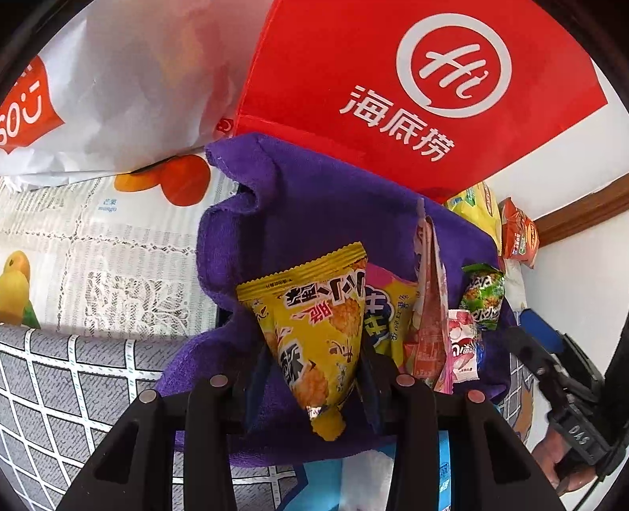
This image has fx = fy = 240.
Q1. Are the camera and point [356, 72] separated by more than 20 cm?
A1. no

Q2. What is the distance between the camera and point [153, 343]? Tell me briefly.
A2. Approximately 11.4 cm.

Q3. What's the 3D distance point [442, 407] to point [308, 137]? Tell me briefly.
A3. roughly 18.1 cm

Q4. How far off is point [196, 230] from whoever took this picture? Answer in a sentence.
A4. I'd estimate 15.6 cm.

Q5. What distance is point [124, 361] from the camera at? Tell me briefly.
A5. About 9.8 cm from the camera.

